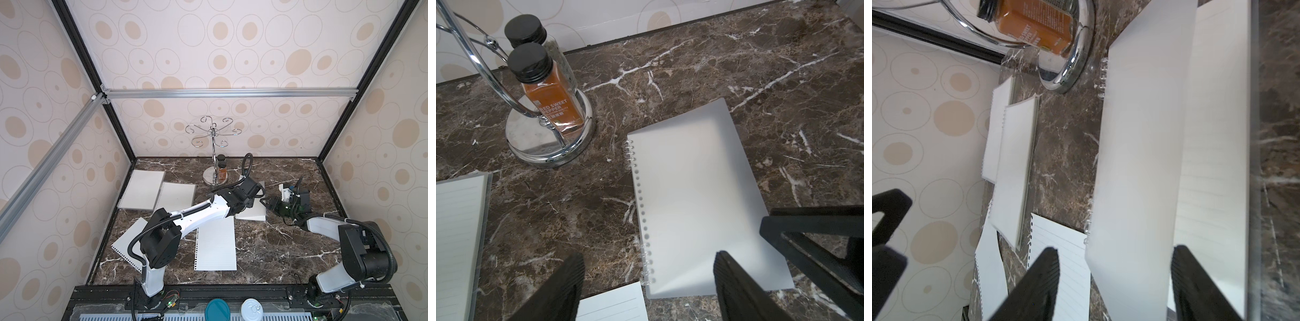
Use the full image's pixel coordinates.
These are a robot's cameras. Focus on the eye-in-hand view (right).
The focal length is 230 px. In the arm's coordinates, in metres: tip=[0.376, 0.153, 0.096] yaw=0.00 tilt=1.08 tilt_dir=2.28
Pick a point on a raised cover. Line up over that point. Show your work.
Raised cover: at (1142, 154)
Going straight down, the gripper lands at: (1216, 237)
Error right in the picture ≈ -0.058 m
Error up in the picture ≈ 0.056 m
Picture right, in the arm's axes = (cos(yaw), sin(yaw)) = (cos(0.00), sin(0.00)) = (1.000, 0.000)
Picture up, in the arm's axes = (-sin(yaw), cos(yaw)) = (0.000, 1.000)
Move = error right * picture right + error up * picture up = -0.058 * (1.000, 0.000) + 0.056 * (0.000, 1.000) = (-0.058, 0.056) m
New position = tip + move = (0.376, 0.153) + (-0.058, 0.056) = (0.318, 0.209) m
Distance to move = sqrt((-0.058)^2 + 0.056^2) = 0.081 m
Lined up to begin with (within 0.02 m)? 0.081 >= 0.02, so no
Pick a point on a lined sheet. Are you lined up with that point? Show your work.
Lined sheet: at (1212, 137)
Going straight down, the gripper lands at: (1216, 237)
Error right in the picture ≈ 0.005 m
Error up in the picture ≈ 0.060 m
Picture right, in the arm's axes = (cos(yaw), sin(yaw)) = (cos(0.00), sin(0.00)) = (1.000, 0.000)
Picture up, in the arm's axes = (-sin(yaw), cos(yaw)) = (0.000, 1.000)
Move = error right * picture right + error up * picture up = 0.005 * (1.000, 0.000) + 0.060 * (0.000, 1.000) = (0.005, 0.060) m
New position = tip + move = (0.376, 0.153) + (0.005, 0.060) = (0.381, 0.213) m
Distance to move = sqrt(0.005^2 + 0.060^2) = 0.060 m
Lined up (within 0.02 m)? 0.060 >= 0.02, so no
